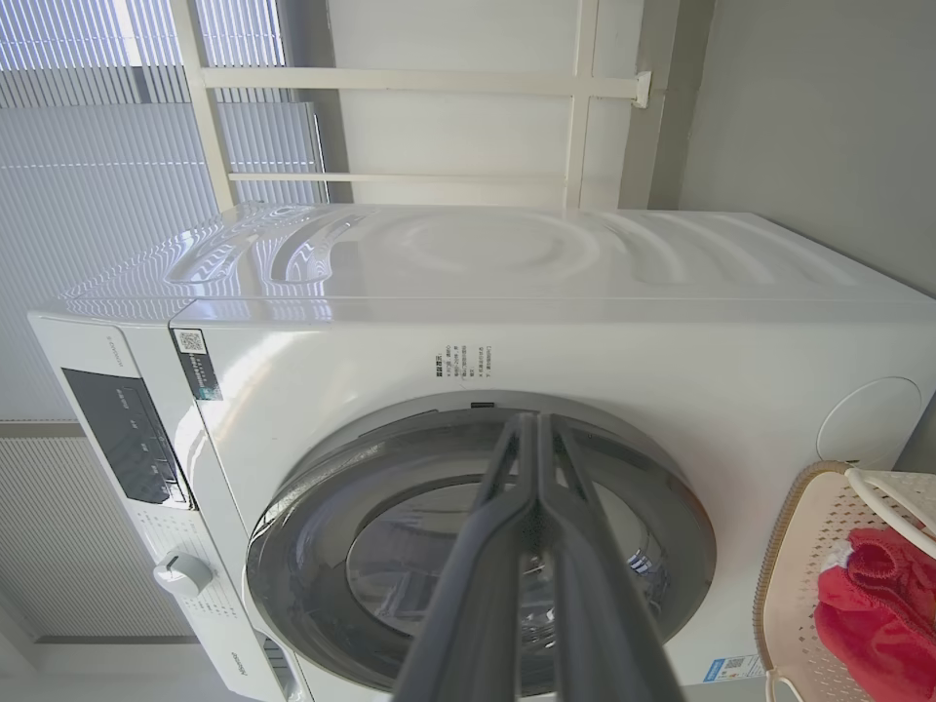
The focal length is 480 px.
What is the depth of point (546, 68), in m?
0.961
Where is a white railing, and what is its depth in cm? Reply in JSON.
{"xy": [580, 86], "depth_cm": 93.9}
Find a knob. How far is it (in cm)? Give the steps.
Position in the image: (181, 573)
Edge pixels: (164, 556), (200, 592)
Size in the image = √((200 − 164)² + (592 − 556)²) = 51 px
Actual size ≈ 5.4 cm
Distance from the camera = focal length × actual size ÷ size in the image = 480 × 5.4 ÷ 51 = 50.8 cm
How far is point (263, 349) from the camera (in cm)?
37.1
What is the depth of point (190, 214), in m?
1.044
